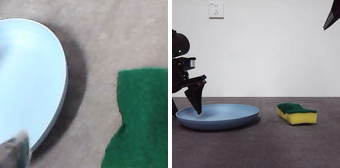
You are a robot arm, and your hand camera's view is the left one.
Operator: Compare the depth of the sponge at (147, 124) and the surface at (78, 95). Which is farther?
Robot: I think the surface at (78, 95).
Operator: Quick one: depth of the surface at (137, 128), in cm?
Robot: Close to 32.5 cm.
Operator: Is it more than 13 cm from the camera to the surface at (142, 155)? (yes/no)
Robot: yes
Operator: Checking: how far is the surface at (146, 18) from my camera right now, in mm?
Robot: Estimated at 416 mm.
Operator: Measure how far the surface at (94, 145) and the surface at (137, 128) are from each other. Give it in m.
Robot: About 0.065 m apart.
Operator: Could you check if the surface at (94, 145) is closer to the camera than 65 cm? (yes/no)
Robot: yes
